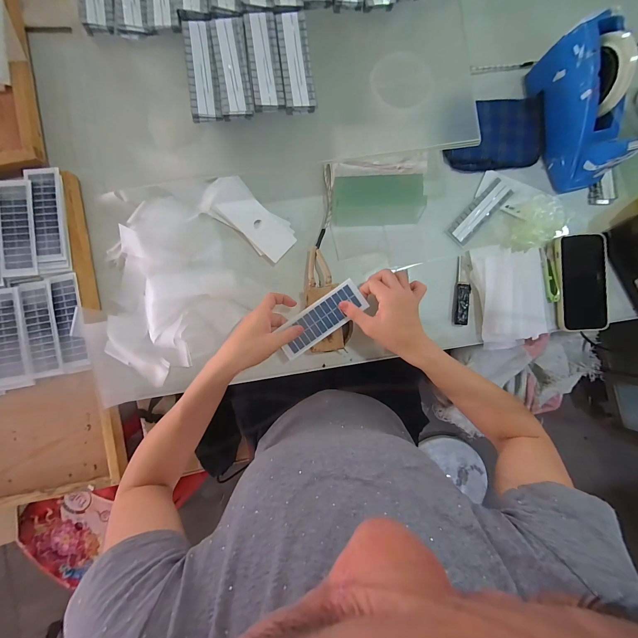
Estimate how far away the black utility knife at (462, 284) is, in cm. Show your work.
Edges: (466, 252), (459, 325)
Actual span parallel to the image plane ≈ 12.3 cm
Apparent span = √((466 − 459)² + (325 − 252)²) = 73 px
Focal length ≈ 280 px
Depth = focal length × actual span ÷ apparent span = 280 × 12.3 ÷ 73 = 47.2 cm
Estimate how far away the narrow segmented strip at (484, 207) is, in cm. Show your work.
Edges: (507, 183), (452, 238)
Actual span parallel to the image plane ≈ 13.3 cm
Apparent span = √((507 − 452)² + (238 − 183)²) = 78 px
Depth = focal length × actual span ÷ apparent span = 280 × 13.3 ÷ 78 = 47.7 cm
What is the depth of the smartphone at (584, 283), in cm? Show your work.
Edges: (579, 235), (582, 331)
Actual span parallel to the image plane ≈ 16.2 cm
Apparent span = √((582 − 579)² + (331 − 235)²) = 96 px
Depth = focal length × actual span ÷ apparent span = 280 × 16.2 ÷ 96 = 47.2 cm
